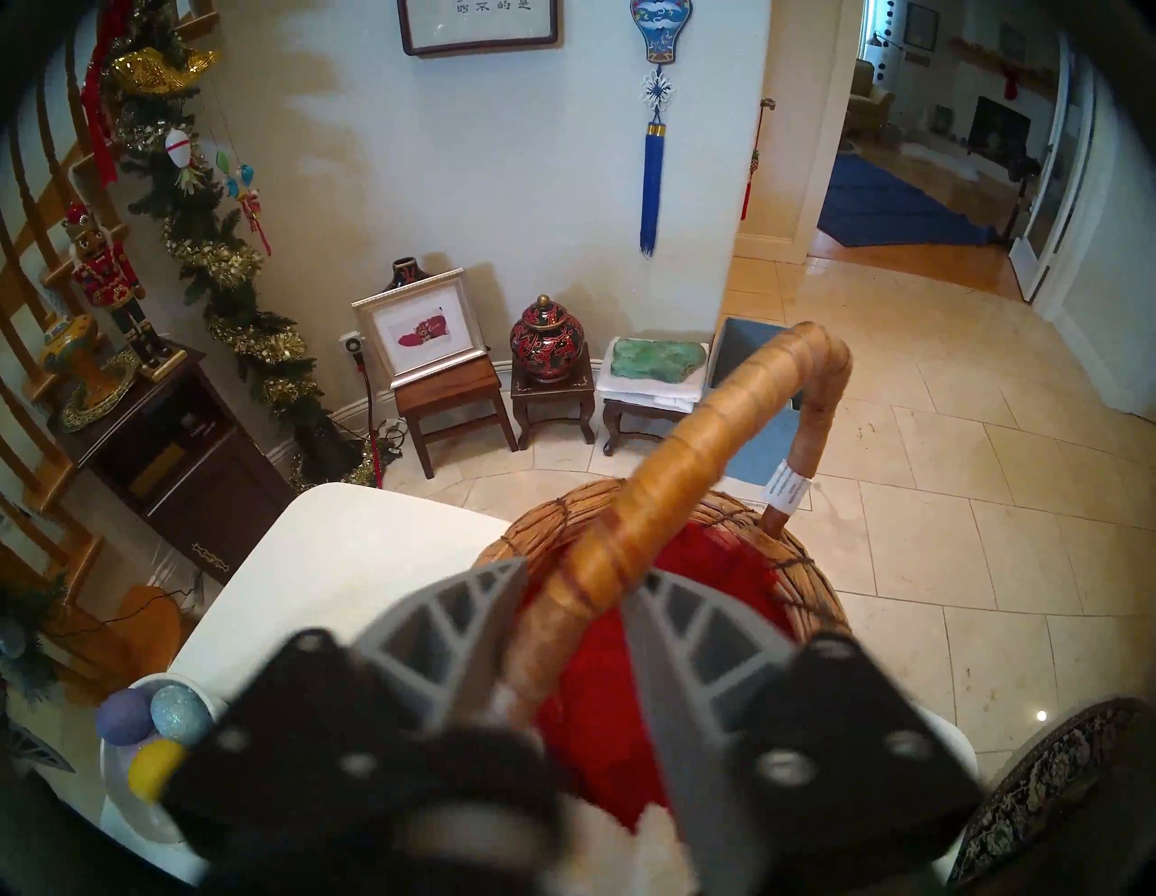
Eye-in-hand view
Looking at the image, the blue glitter egg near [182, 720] is positioned relative to the red jar in this vertical direction: down.
toward the red jar, the camera-relative depth direction for the handle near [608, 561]: farther
Relative to the handle, the blue glitter egg is on the left in the image.
